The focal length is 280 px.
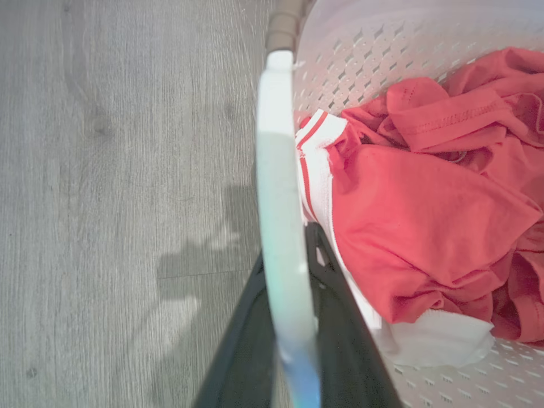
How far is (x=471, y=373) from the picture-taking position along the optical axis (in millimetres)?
159

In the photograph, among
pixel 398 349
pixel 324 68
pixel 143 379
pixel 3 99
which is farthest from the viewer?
pixel 3 99

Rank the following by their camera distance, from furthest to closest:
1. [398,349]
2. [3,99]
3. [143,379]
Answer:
[3,99] > [143,379] > [398,349]

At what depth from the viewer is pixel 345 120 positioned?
179 mm

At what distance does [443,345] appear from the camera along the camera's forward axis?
0.541ft

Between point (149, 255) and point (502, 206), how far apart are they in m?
0.311

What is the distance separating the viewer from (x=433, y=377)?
16.2 centimetres

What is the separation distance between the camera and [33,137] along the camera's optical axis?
1.042ft

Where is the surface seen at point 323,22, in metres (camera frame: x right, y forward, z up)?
(0.023, 0.117, 0.080)

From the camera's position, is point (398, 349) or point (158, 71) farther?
point (158, 71)

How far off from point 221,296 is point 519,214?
26.9cm

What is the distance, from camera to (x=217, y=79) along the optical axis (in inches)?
13.10

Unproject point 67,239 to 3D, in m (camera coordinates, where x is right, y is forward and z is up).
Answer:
(-0.208, 0.305, -0.036)

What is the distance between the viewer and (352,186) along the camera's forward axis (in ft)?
0.550

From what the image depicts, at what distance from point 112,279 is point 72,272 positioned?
0.131 ft

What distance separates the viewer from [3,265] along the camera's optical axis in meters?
0.301

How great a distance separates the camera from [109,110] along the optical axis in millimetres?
323

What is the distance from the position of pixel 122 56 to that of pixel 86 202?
17.2 cm

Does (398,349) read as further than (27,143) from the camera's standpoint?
No

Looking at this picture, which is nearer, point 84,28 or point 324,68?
point 324,68

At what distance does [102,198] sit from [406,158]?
300mm

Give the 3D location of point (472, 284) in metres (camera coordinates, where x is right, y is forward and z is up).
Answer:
(0.132, 0.169, -0.053)

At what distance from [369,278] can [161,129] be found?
0.894ft
